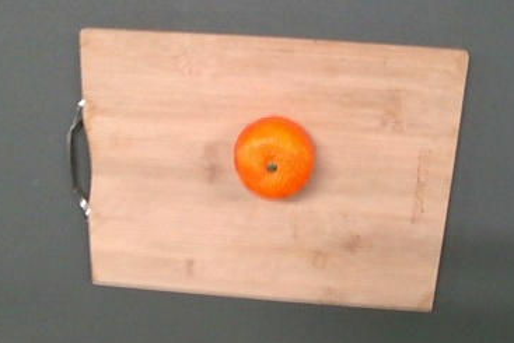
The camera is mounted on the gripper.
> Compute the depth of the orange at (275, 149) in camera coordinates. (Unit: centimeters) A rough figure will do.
Close to 43 cm.
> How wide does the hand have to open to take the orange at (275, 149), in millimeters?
The orange at (275, 149): about 64 mm.
